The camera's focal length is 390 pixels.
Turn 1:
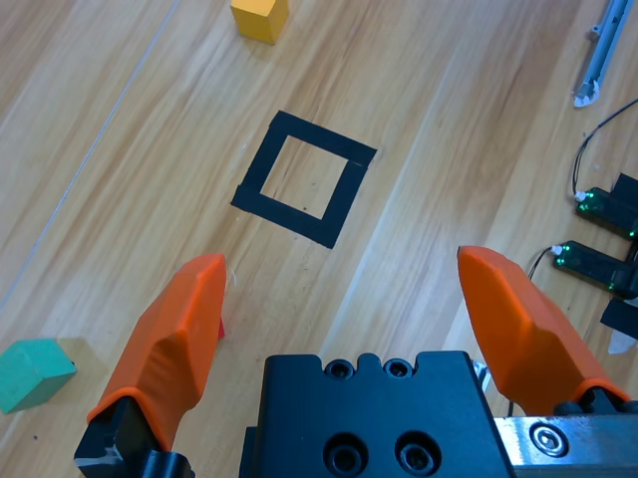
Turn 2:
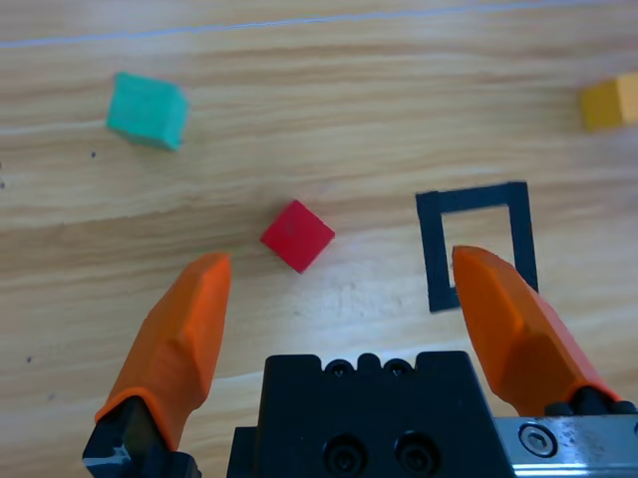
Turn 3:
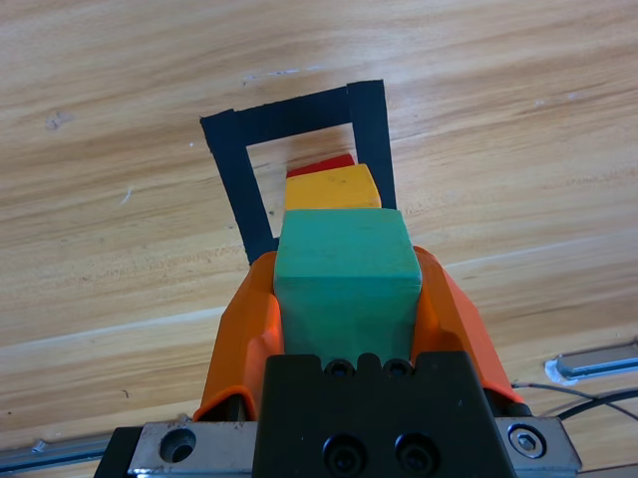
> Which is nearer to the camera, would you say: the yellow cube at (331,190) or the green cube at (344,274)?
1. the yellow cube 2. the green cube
2. the green cube
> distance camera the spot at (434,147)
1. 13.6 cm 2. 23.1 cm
2. 23.1 cm
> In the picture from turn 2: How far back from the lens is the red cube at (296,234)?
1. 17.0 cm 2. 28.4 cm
2. 28.4 cm
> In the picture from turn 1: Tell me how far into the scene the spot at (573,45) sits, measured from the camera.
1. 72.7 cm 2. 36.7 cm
2. 36.7 cm
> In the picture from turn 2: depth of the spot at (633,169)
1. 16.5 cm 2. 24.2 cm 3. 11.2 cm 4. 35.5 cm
4. 35.5 cm
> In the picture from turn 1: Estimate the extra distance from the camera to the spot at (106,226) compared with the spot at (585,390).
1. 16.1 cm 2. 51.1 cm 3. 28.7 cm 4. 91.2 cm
3. 28.7 cm
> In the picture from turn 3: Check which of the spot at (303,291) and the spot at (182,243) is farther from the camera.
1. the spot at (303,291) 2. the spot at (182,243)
2. the spot at (182,243)
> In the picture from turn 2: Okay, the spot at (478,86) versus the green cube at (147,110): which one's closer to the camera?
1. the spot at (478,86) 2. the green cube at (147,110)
2. the green cube at (147,110)
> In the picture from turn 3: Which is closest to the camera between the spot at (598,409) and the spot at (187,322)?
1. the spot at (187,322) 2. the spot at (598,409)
1. the spot at (187,322)
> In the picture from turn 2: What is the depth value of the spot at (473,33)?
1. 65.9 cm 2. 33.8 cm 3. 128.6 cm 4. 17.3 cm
2. 33.8 cm
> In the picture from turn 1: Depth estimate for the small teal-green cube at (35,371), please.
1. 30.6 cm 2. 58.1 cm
1. 30.6 cm
